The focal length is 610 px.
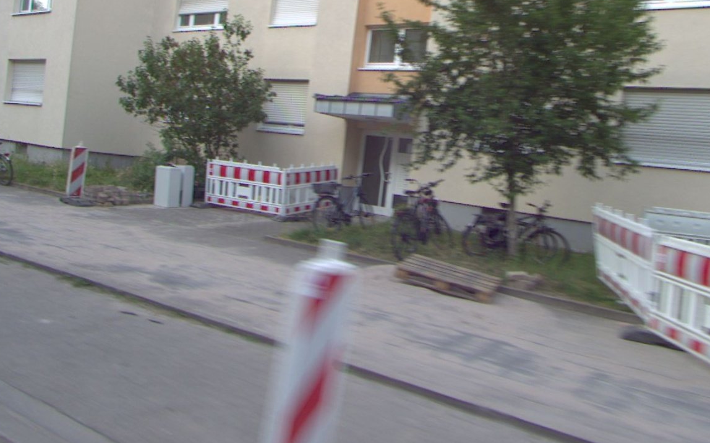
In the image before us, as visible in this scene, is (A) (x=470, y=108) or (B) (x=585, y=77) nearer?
(B) (x=585, y=77)

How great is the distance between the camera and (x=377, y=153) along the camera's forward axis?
1628 cm

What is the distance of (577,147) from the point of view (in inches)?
324

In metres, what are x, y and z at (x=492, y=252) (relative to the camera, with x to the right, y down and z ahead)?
(2.13, 0.45, 9.41)

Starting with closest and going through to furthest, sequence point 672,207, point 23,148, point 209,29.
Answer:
point 672,207
point 209,29
point 23,148

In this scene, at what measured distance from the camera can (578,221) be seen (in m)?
11.6

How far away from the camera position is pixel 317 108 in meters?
14.2

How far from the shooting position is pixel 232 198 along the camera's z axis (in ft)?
45.6

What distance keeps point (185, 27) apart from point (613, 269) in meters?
15.5

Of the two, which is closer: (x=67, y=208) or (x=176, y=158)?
(x=67, y=208)

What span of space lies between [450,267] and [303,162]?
846cm

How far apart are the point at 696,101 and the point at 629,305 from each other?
509cm

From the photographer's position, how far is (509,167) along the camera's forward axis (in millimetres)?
9000

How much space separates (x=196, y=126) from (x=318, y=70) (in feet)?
11.6

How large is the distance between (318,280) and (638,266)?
375 cm

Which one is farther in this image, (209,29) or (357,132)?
(209,29)

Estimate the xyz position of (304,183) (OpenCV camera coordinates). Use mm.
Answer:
(-1109, -835, 13652)

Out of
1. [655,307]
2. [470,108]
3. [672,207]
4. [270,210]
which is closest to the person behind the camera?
[655,307]

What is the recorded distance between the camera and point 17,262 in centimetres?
718

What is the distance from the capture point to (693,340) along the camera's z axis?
5.63 m

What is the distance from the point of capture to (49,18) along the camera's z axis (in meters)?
18.6

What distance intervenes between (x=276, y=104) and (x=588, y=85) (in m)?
10.4

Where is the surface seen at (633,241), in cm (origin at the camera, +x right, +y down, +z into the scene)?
(319, 22, 690)
